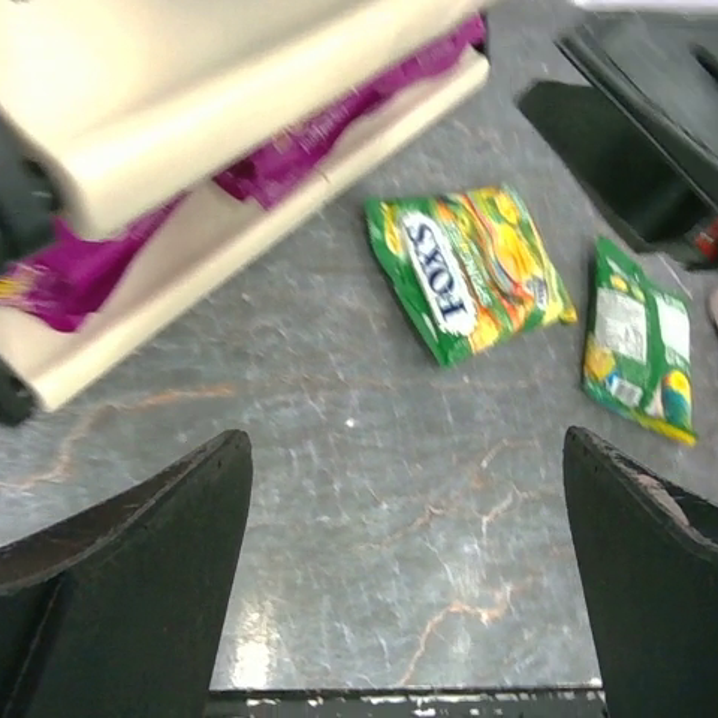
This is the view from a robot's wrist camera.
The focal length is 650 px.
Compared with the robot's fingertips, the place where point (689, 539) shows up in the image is lower.
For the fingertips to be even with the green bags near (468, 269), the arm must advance 11 in.
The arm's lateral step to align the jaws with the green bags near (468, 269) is 2 in to the right.
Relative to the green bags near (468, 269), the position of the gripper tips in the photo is lower.
